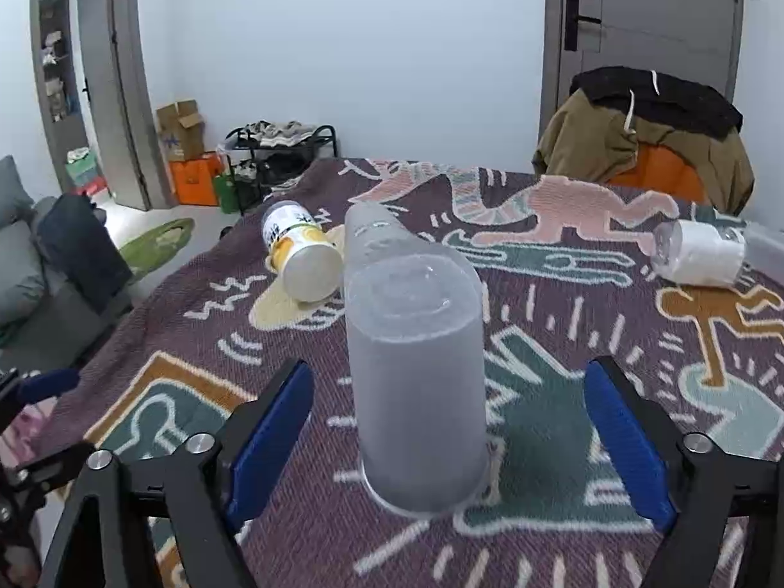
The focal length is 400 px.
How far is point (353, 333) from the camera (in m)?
0.142
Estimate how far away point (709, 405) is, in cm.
24.8
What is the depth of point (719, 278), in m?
0.351
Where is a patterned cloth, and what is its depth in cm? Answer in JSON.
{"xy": [570, 553], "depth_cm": 17.2}
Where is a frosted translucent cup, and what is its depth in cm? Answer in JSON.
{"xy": [416, 380], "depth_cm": 14.2}
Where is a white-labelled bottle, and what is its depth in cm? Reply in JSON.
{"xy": [701, 252], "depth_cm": 34.5}
